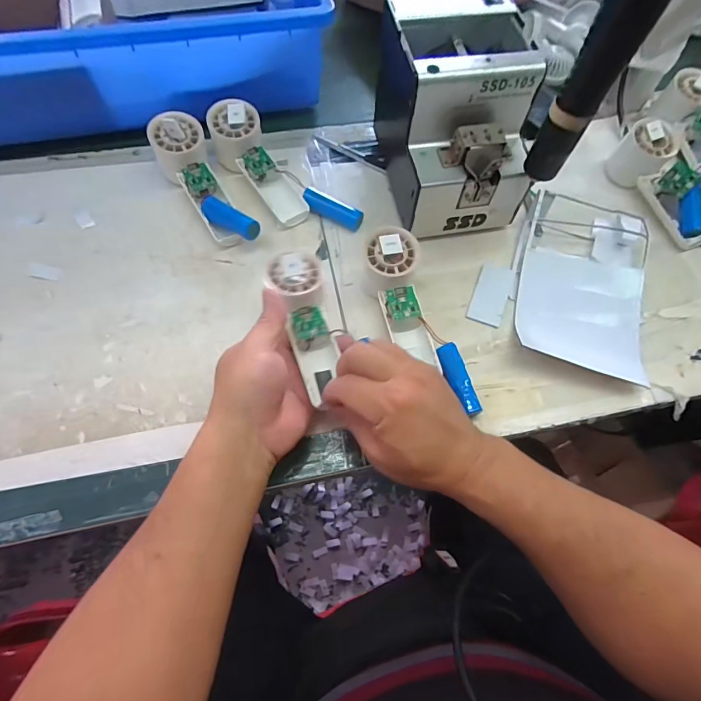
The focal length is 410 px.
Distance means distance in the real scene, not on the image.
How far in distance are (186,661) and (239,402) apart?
162 millimetres

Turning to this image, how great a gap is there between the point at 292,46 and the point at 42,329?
16.32 inches

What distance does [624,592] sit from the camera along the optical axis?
0.809 ft

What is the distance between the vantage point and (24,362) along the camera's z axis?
402 mm

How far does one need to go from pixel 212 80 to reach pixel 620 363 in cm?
54.7

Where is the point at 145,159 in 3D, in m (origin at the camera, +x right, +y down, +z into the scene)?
(-0.250, -0.231, 0.524)

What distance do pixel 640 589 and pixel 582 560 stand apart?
3.6 cm

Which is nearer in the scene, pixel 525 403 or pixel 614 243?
pixel 525 403

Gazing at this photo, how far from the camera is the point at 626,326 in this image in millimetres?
426

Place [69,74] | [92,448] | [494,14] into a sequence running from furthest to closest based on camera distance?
[69,74]
[494,14]
[92,448]

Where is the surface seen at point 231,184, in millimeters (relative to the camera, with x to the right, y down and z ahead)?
(-139, -192, 498)

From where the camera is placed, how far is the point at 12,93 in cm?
47.4

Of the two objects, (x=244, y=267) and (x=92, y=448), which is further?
(x=244, y=267)

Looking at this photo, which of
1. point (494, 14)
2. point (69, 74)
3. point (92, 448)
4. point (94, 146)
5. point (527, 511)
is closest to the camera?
point (527, 511)

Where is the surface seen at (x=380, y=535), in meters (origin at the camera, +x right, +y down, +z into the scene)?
(0.075, 0.463, 0.983)

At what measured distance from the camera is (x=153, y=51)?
467 mm

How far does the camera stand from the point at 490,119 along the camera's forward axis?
0.428 meters

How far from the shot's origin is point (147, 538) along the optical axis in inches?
10.19

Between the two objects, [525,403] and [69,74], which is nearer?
[525,403]

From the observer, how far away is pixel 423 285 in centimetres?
45.2

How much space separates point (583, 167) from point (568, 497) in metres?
0.454

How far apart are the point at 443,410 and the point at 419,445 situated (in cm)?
3.1

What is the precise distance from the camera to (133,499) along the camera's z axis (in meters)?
0.350
